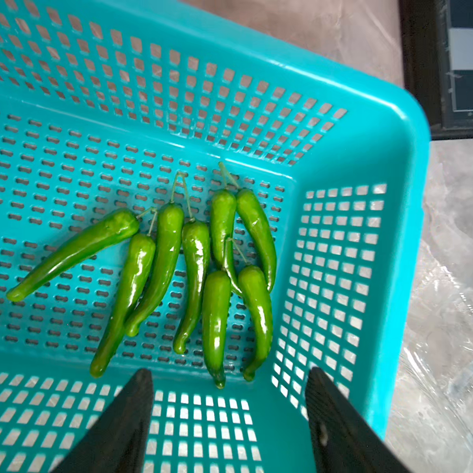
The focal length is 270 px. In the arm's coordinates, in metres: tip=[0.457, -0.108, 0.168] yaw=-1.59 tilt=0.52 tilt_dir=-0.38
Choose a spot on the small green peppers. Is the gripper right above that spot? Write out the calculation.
Small green peppers: at (164, 261)
Spot straight below the gripper: (203, 303)
Error right in the image ~ -0.031 m
Error up in the image ~ 0.031 m
Image right, in the arm's axes = (cos(yaw), sin(yaw)) = (cos(-1.59), sin(-1.59)) = (-0.019, -1.000)
Image up, in the arm's axes = (-sin(yaw), cos(yaw)) = (1.000, -0.019)
Move = error right * image right + error up * image up = -0.031 * (-0.019, -1.000) + 0.031 * (1.000, -0.019) = (0.032, 0.030) m
Target = tip + move = (0.457, -0.108) + (0.032, 0.030) = (0.489, -0.078) m
Length of the move = sqrt(0.032**2 + 0.030**2) = 0.044 m
Lined up (within 0.02 m)? 0.044 >= 0.02, so no
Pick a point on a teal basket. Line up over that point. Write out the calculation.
Teal basket: at (410, 205)
Spot straight below the gripper: (203, 303)
Error right in the image ~ 0.117 m
Error up in the image ~ 0.066 m
Image right, in the arm's axes = (cos(yaw), sin(yaw)) = (cos(-1.59), sin(-1.59)) = (-0.019, -1.000)
Image up, in the arm's axes = (-sin(yaw), cos(yaw)) = (1.000, -0.019)
Move = error right * image right + error up * image up = 0.117 * (-0.019, -1.000) + 0.066 * (1.000, -0.019) = (0.064, -0.118) m
Target = tip + move = (0.457, -0.108) + (0.064, -0.118) = (0.521, -0.226) m
Length of the move = sqrt(0.064**2 + (-0.118)**2) = 0.134 m
Lined up before the move (within 0.02 m)? 0.134 >= 0.02, so no
